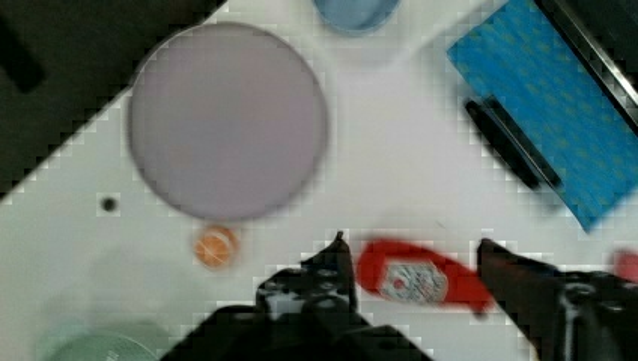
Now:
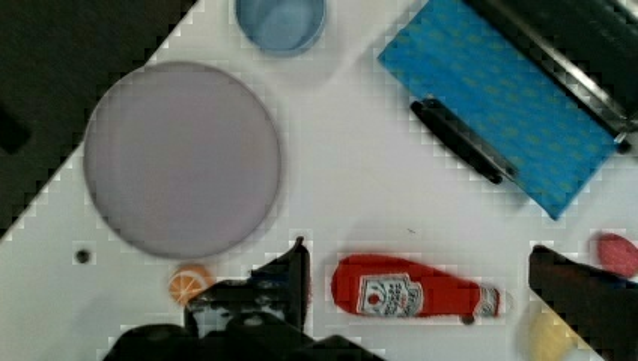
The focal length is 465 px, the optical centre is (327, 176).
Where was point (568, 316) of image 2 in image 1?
on the gripper
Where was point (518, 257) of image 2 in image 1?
hidden
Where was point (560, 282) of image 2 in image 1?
on the gripper
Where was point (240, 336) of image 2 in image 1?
on the gripper
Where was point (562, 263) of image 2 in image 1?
on the gripper
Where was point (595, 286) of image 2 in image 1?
on the gripper
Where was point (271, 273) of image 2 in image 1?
on the gripper
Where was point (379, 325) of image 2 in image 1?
hidden
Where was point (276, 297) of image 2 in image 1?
on the gripper
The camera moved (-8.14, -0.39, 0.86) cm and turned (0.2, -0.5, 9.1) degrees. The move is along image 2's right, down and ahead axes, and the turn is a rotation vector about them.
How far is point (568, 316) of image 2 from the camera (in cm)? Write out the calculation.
Same point in image 1: it moves with the camera, so can't triangulate
Depth ≈ 14.6 cm
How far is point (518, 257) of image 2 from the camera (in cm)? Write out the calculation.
Same point in image 1: hidden, so can't triangulate
Depth ≈ 55.4 cm
